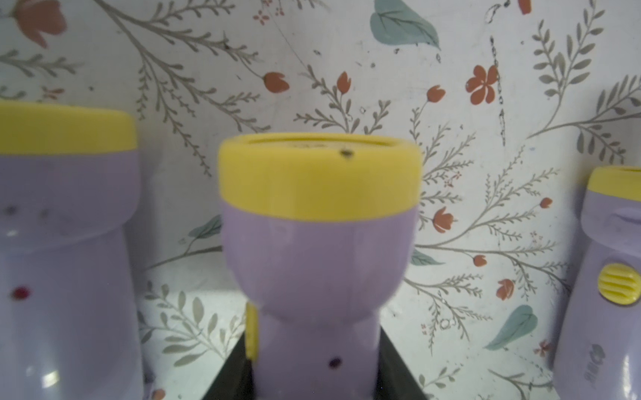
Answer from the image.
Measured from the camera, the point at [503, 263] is 0.131 meters away.
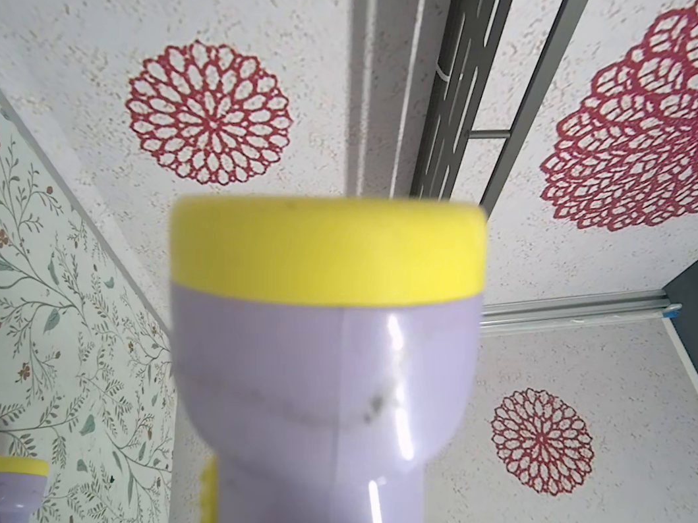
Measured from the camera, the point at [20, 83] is 0.383 meters away.
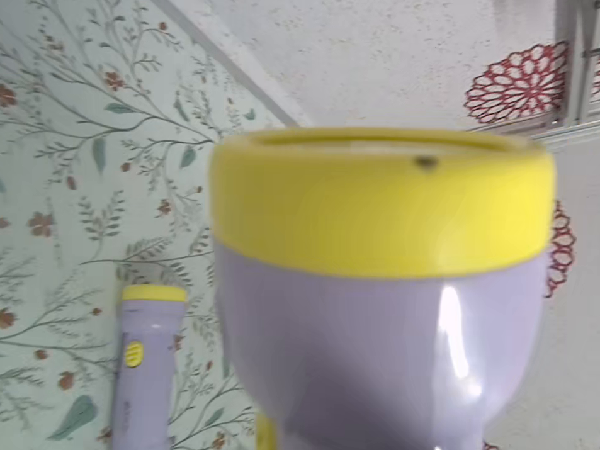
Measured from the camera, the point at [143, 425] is 0.315 meters away.
